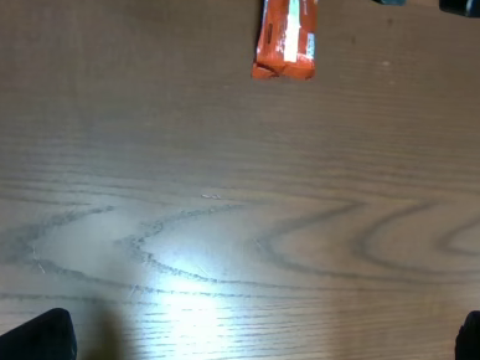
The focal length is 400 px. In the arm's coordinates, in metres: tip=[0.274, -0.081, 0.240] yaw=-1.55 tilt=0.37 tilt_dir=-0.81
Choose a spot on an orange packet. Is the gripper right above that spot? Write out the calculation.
Orange packet: at (287, 40)
Going straight down, the gripper lands at: (177, 168)
Gap right in the picture ≈ 0.082 m
Gap up in the picture ≈ 0.101 m
Picture right, in the arm's axes = (cos(yaw), sin(yaw)) = (cos(-1.55), sin(-1.55)) = (0.021, -1.000)
Picture up, in the arm's axes = (-sin(yaw), cos(yaw)) = (1.000, 0.021)
Move = gap right × picture right + gap up × picture up = 0.082 × (0.021, -1.000) + 0.101 × (1.000, 0.021) = (0.103, -0.080) m
Target = tip + move = (0.274, -0.081) + (0.103, -0.080) = (0.377, -0.161) m
Length of the move = √(0.103² + (-0.080)²) = 0.130 m
Lined up (within 0.02 m)? 0.130 ≥ 0.02, so no
